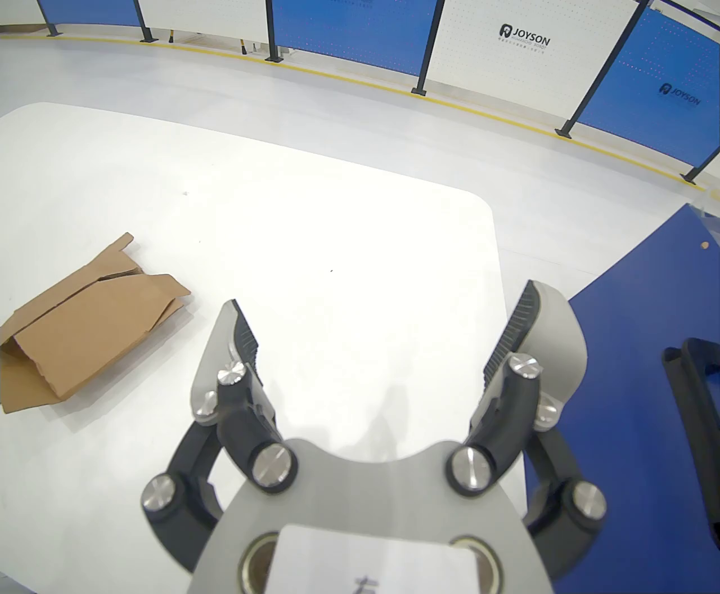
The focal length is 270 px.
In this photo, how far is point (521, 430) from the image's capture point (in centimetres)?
6.9

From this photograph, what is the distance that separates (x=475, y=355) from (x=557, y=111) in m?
3.019

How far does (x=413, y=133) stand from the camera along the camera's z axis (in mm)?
2134

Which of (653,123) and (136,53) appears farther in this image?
(136,53)

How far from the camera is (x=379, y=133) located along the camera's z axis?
2.058 metres

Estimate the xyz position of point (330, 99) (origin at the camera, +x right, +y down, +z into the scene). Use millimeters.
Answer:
(-350, -1618, 2287)

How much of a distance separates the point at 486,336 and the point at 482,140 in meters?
2.438

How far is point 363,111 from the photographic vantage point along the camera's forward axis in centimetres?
223.6

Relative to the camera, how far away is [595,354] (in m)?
0.272

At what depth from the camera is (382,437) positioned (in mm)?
245

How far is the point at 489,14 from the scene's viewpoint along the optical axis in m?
1.935

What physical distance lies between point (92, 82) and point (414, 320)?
330.5cm

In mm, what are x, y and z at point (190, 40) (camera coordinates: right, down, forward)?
(-2037, -2765, 2775)

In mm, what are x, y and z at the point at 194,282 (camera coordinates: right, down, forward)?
(-203, -6, 305)

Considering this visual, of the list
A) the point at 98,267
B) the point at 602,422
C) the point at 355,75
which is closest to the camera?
the point at 602,422

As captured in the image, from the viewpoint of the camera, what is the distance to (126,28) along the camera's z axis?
108.24 inches

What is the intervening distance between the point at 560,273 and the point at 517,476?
4.953ft

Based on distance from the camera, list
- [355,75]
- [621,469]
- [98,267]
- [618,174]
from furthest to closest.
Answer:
[355,75]
[618,174]
[98,267]
[621,469]

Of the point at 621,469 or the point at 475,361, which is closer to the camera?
the point at 621,469

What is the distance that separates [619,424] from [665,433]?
34 mm

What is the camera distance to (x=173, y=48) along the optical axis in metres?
2.605

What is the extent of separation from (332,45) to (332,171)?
2.883 meters

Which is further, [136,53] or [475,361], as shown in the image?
[136,53]
